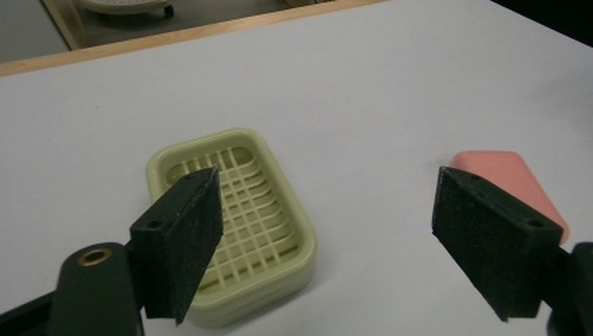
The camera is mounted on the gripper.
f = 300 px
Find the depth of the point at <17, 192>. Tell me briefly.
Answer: It's about 0.223 meters away.
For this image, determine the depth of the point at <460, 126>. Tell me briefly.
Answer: Roughly 0.292 meters.
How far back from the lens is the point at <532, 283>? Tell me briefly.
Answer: Approximately 0.066 meters.
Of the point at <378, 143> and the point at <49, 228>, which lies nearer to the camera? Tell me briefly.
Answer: The point at <49, 228> sits closer.
